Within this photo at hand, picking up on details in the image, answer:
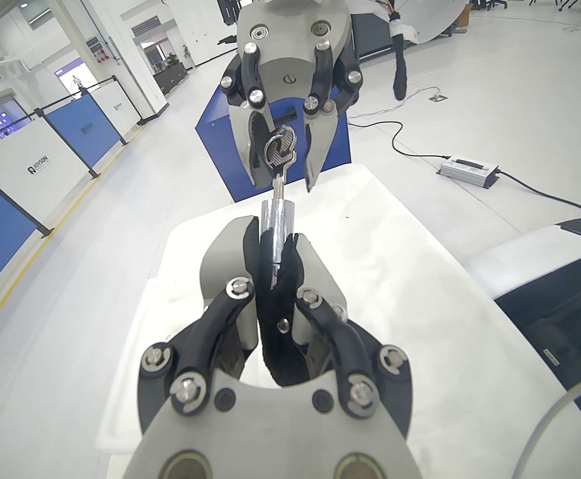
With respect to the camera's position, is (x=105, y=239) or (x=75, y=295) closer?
(x=75, y=295)

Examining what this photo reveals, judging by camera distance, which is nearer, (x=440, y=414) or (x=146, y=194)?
(x=440, y=414)

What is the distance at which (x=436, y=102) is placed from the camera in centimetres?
207.6

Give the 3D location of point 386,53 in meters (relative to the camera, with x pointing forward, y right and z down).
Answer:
(3.607, 1.543, -2.991)

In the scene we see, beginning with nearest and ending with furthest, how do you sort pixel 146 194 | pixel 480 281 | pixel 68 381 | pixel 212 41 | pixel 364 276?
pixel 364 276 < pixel 480 281 < pixel 68 381 < pixel 146 194 < pixel 212 41

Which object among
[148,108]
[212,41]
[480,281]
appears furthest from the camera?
[212,41]

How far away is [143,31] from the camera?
502.5 cm

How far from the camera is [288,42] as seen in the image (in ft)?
0.449

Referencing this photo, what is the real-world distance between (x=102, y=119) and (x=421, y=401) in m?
5.704

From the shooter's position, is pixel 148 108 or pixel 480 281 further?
pixel 148 108

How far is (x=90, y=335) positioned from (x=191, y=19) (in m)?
7.230

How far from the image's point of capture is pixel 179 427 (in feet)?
0.167

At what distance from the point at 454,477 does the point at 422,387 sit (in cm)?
8.8

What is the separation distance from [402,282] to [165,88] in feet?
26.161

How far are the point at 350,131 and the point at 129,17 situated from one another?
21.407 feet

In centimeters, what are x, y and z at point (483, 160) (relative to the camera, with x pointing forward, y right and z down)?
(142.2, 119.1, -48.6)

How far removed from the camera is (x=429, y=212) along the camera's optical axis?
4.130 feet

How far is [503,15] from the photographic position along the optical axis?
11.981ft

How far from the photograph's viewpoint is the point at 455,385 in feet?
0.888

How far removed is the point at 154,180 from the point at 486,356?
311.6 cm

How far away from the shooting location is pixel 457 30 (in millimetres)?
3385

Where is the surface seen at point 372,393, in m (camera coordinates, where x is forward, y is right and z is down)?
(0.060, 0.022, 0.041)

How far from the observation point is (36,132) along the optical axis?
8.578ft
